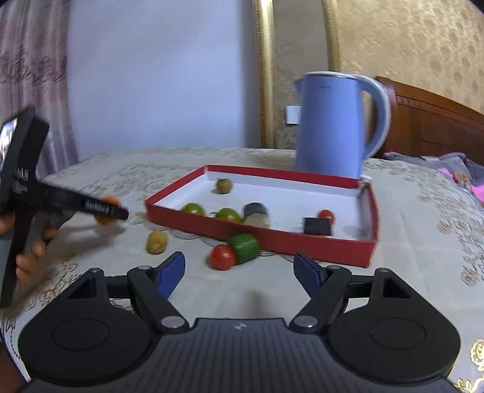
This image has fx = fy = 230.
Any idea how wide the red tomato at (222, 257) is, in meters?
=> 0.027 m
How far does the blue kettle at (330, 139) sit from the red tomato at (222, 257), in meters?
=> 0.313 m
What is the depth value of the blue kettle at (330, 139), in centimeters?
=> 40.1 cm
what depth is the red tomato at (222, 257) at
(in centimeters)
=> 22.7 cm
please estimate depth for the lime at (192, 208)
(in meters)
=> 0.301 m
